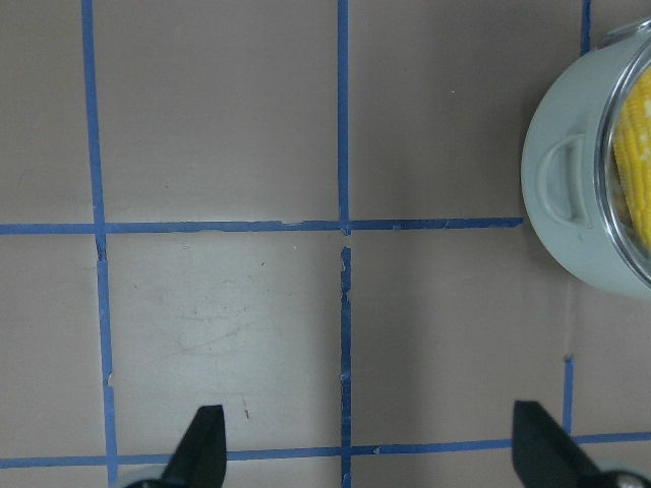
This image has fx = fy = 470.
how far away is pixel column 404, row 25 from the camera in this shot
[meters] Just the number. 0.461
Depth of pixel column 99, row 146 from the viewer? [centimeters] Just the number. 45.5
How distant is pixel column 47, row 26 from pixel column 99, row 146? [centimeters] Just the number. 12.0
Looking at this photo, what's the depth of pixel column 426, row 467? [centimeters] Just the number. 50.7
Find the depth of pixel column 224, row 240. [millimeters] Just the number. 471
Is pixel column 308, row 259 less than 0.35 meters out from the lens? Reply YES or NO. NO
